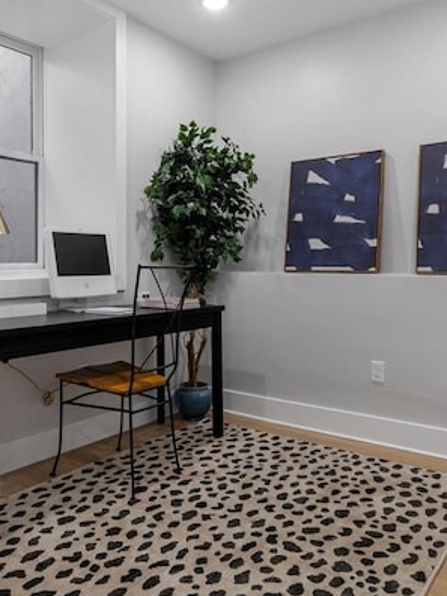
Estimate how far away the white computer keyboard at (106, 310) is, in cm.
281.0
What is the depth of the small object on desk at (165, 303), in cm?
308.4
